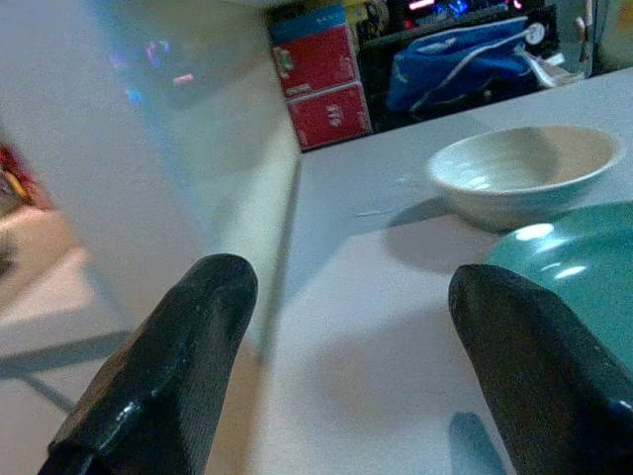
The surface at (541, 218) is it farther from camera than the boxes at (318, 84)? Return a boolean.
False
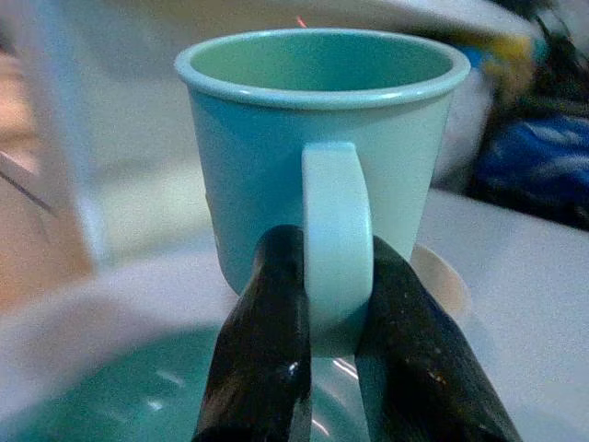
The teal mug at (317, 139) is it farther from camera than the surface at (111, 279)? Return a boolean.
False
